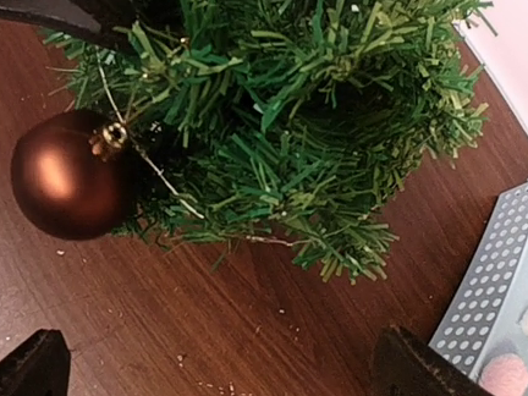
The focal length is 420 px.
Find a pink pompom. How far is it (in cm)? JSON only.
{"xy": [506, 378], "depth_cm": 29.7}
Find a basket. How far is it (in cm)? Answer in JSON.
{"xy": [479, 317], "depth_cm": 29.0}
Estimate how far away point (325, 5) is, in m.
0.10
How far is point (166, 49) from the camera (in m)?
0.11
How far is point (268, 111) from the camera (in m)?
0.11
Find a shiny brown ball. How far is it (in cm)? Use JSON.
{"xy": [71, 188], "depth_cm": 12.5}
